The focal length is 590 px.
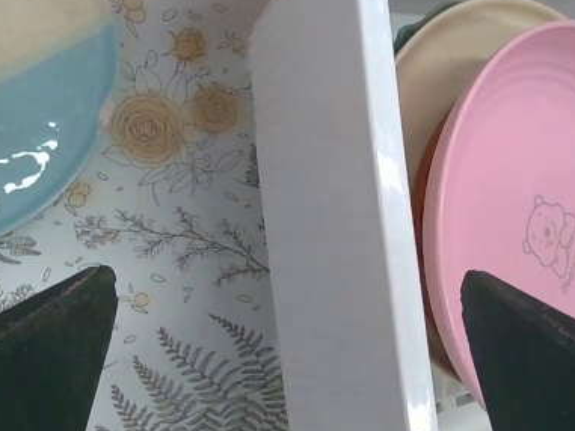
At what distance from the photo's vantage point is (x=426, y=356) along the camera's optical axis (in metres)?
0.188

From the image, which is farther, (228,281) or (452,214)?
(228,281)

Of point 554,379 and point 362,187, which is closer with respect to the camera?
point 554,379

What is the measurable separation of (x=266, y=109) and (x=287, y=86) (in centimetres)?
3.3

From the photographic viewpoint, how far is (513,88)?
10.64 inches

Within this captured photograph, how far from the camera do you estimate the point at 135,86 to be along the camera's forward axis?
32.3cm

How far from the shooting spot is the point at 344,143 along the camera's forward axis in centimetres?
21.3

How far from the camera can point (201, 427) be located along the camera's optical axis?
325mm

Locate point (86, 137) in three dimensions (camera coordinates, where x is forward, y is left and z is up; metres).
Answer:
(0.304, 0.103, 0.040)

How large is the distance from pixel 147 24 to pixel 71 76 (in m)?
0.054

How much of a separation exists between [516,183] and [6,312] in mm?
232

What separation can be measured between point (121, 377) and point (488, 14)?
0.268 m

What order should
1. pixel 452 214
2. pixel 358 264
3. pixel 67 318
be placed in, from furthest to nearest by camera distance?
pixel 452 214 > pixel 358 264 > pixel 67 318

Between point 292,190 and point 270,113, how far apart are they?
4.7 cm

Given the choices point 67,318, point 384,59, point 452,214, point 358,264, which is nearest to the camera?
point 67,318

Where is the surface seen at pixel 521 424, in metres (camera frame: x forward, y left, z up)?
(0.111, -0.044, -0.040)

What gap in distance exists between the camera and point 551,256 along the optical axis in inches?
11.31

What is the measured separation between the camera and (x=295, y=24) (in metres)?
0.257

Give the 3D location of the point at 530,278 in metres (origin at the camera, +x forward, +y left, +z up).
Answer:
(0.280, -0.116, -0.030)

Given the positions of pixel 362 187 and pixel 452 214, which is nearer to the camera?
pixel 362 187

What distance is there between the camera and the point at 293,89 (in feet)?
0.866

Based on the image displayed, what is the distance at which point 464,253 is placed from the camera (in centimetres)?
25.3

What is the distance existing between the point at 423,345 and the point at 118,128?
20.6 cm
